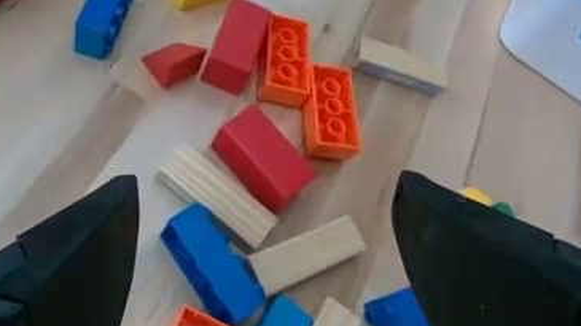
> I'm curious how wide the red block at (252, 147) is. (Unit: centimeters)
3.9
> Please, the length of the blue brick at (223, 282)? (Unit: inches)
2.5
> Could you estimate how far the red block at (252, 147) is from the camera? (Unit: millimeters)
315
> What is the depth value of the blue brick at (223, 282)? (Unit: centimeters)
26.9
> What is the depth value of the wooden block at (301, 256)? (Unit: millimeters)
305
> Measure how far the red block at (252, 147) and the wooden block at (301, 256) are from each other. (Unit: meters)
0.071
